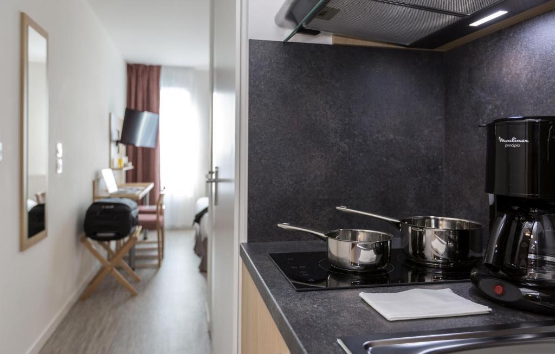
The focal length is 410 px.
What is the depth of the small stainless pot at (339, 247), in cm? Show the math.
Opposite edges: (278, 227), (392, 236)
Real span ~ 28.8 cm
Apparent span = sqrt((392 - 278)**2 + (236 - 227)**2) = 114 px
Distance = focal length * real span / apparent span = 410 * 28.8 / 114 = 103.6 cm
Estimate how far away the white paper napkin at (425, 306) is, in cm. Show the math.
Opposite edges: (359, 294), (491, 310)
Real span ~ 25.9 cm
Apparent span = sqrt((491 - 359)**2 + (310 - 294)**2) = 133 px
Distance = focal length * real span / apparent span = 410 * 25.9 / 133 = 79.8 cm
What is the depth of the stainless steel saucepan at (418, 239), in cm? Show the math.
Opposite edges: (336, 209), (481, 225)
Real span ~ 38.3 cm
Apparent span = sqrt((481 - 336)**2 + (225 - 209)**2) = 146 px
Distance = focal length * real span / apparent span = 410 * 38.3 / 146 = 107.6 cm
